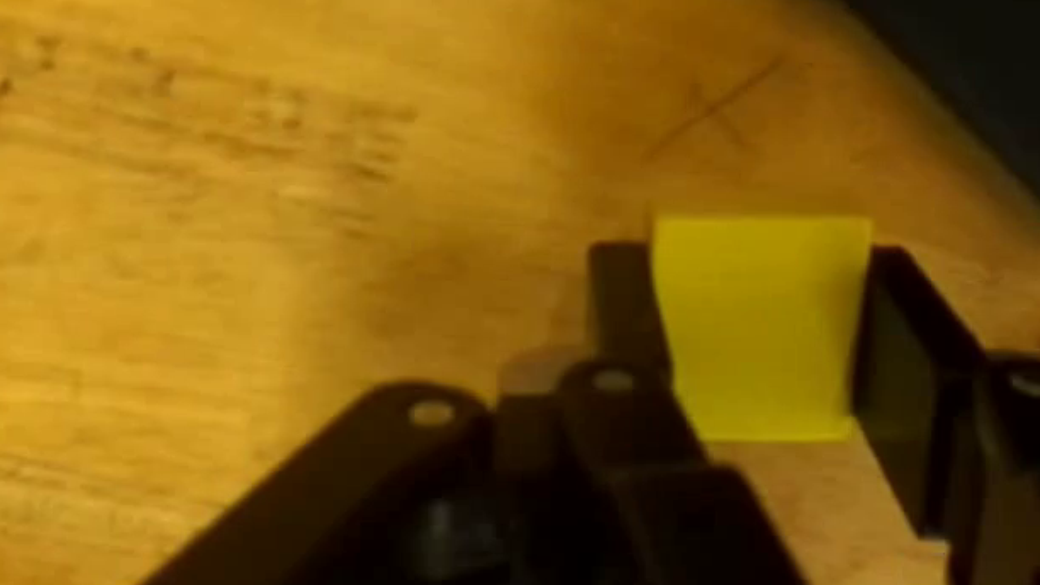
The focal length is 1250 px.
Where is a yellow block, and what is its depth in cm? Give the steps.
Position in the image: (753, 274)
Edge pixels: (761, 218), (761, 441)
Size in the image = 441 − 218 = 223 px
Real size ≈ 3.0 cm
Distance from the camera = focal length × real size ÷ size in the image = 1250 × 3.0 ÷ 223 = 16.8 cm
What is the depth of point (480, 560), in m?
0.12
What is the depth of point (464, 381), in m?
0.20
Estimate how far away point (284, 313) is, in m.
0.19
